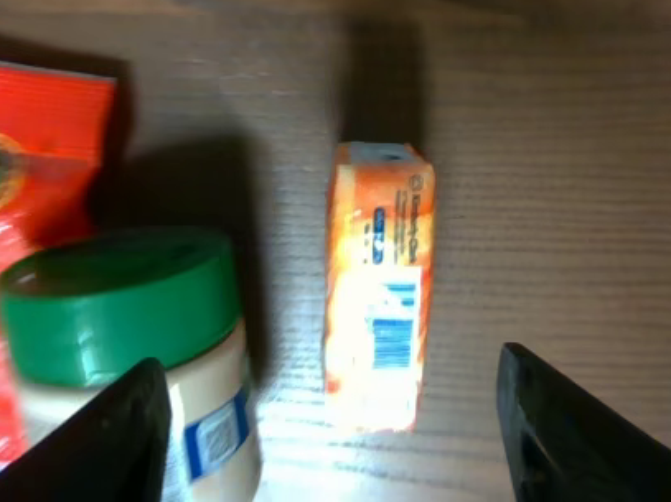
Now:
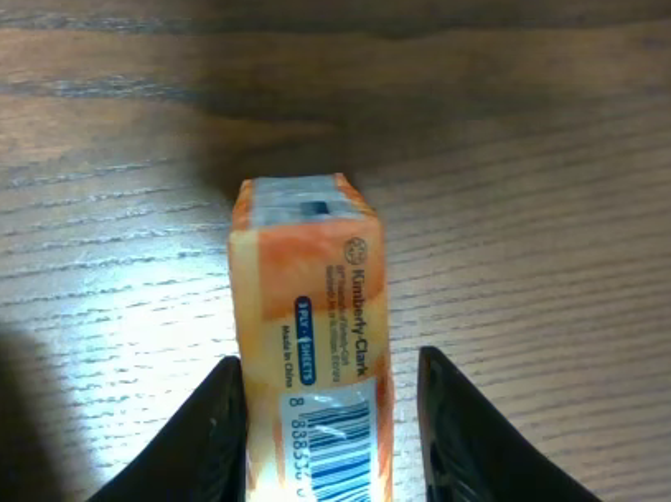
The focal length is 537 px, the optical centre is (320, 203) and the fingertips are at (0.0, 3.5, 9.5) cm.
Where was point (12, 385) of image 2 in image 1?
[245, 181]
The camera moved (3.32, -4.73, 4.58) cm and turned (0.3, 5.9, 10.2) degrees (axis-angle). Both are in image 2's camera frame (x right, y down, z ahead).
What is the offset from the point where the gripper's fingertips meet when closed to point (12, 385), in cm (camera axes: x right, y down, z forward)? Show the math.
Same point in image 1: (245, 181)
Lens distortion: small
Corrected for the turn = (245, 181) rotated by (-0.3, -5.9, -10.2) degrees = (185, 202)
Shift in y = 202 - 385 = -183 px
Pixels from centre = 202 - 203 = -1 px
Depth = (focal length * move down - pixels from centre * move ahead) / shift = (537 * (-4.73) - (-1) * 4.58) / (-183) = (-2540.01 - (-4.58)) / (-183) = -2535.43 / (-183) = 13.9 cm
Right of the camera ≈ -8.1 cm
Down from the camera ≈ 4.8 cm
From the fingertips = (right, down, depth) - fingertips = (-8.1, 4.8, 13.9) - (0.0, 3.5, 9.5) = (-8.1, 1.3, 4.4) cm
Is that point where the fingertips would close? no
